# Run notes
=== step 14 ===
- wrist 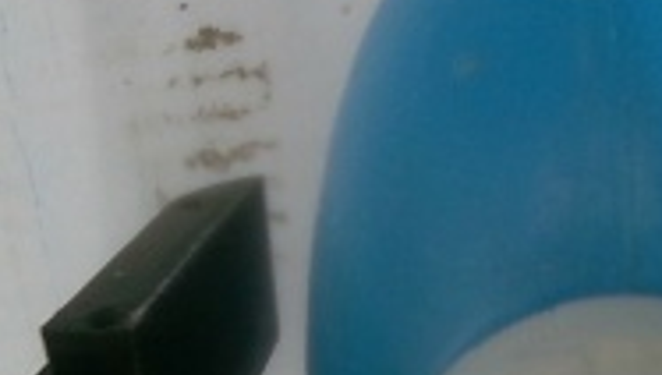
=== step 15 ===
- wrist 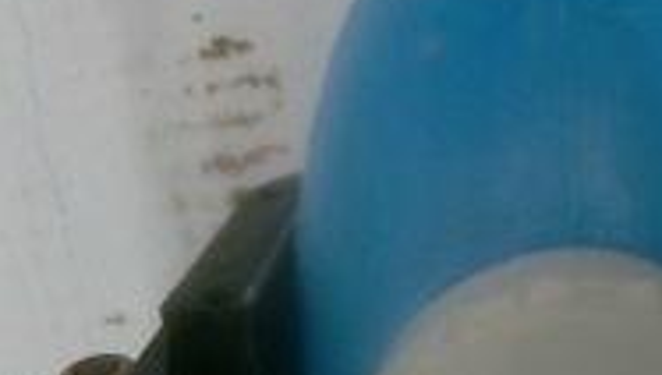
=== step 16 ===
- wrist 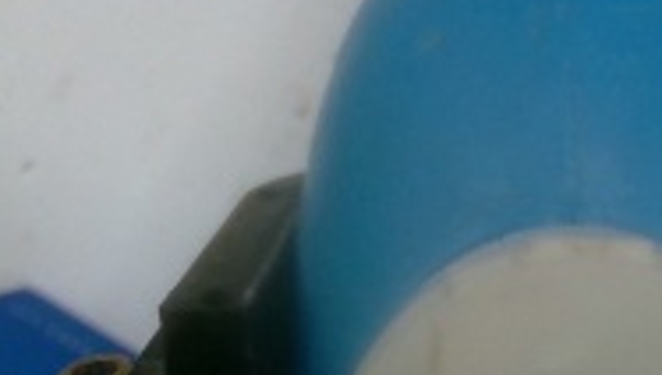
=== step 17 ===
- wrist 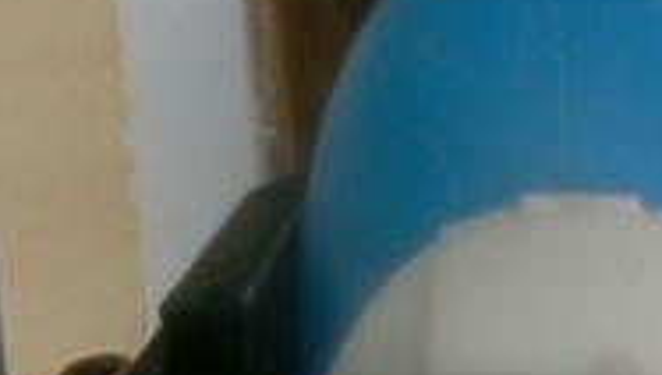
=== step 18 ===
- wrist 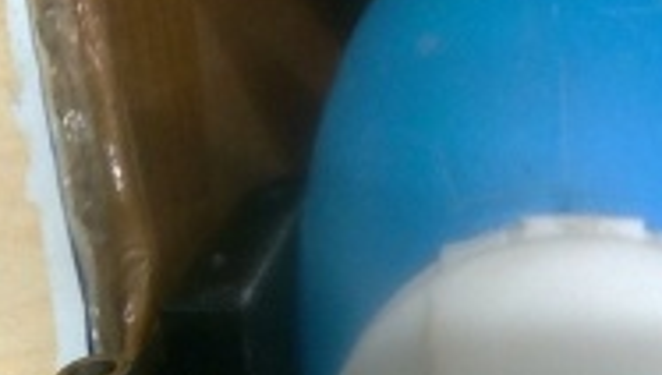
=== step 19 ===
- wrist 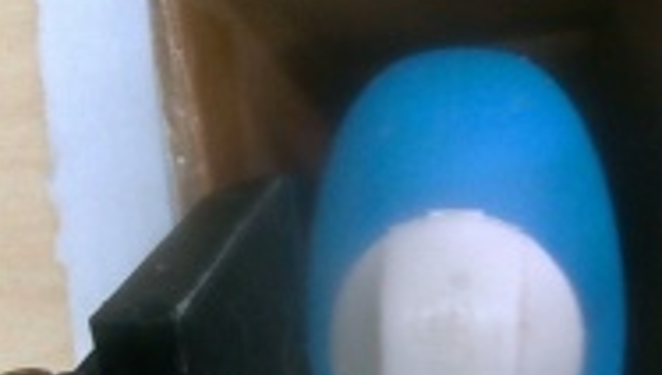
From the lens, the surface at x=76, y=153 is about 33.6 cm away.
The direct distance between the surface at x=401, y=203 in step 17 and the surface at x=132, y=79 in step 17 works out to 29.2 cm.
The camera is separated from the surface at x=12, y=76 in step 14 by 24.3 cm.
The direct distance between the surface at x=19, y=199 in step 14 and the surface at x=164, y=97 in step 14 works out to 5.6 cm.
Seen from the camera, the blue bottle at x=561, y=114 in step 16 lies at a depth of 7.1 cm.
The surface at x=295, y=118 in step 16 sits 38.1 cm from the camera.
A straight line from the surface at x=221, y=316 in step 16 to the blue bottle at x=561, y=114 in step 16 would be 3.8 cm long.
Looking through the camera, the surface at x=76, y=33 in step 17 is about 36.6 cm away.
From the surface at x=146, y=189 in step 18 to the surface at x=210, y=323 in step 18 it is 2.4 cm.
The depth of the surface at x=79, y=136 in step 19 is 33.6 cm.
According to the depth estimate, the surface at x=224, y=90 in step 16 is 39.1 cm from the camera.
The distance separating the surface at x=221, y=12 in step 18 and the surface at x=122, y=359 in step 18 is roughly 5.7 cm.
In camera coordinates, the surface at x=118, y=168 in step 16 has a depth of 41.0 cm.
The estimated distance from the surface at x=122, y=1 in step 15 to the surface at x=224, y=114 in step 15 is 4.5 cm.
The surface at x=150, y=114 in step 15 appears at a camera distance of 24.6 cm.
